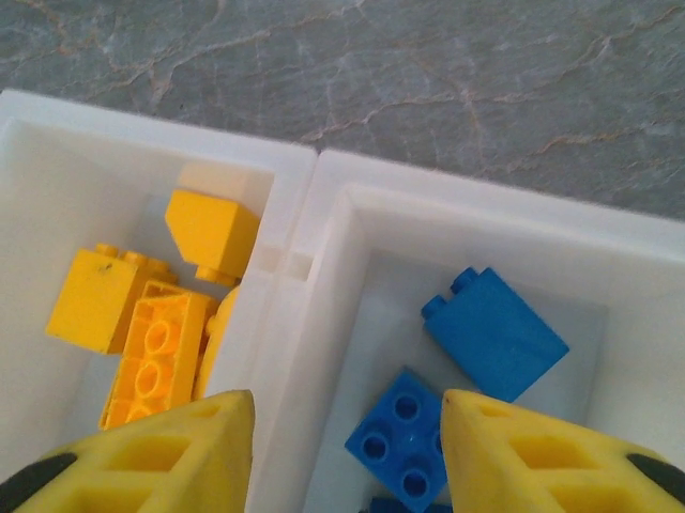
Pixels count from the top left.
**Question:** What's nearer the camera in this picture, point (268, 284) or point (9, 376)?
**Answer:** point (268, 284)

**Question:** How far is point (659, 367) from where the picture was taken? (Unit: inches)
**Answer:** 4.9

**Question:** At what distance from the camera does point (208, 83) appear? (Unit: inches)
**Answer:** 9.0

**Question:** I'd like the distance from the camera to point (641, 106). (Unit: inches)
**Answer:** 7.4

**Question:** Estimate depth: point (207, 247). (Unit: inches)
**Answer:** 6.7

